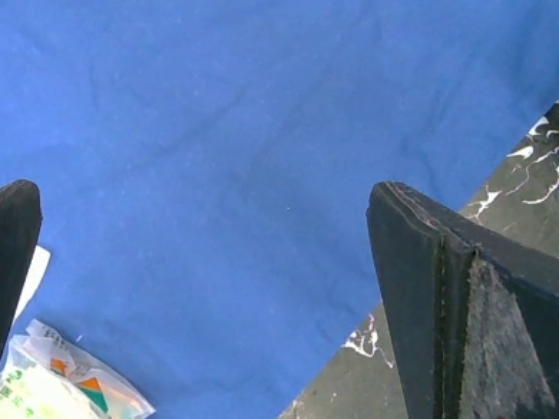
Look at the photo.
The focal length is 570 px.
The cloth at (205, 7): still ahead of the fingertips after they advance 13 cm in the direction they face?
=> yes
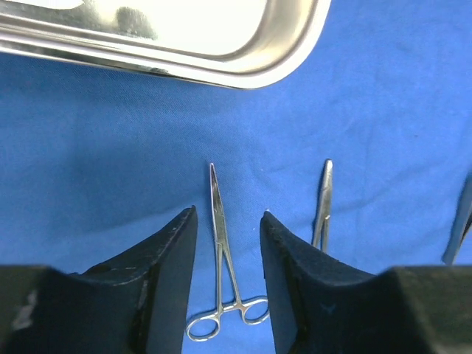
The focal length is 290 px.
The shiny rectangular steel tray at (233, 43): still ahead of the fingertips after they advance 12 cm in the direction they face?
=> no
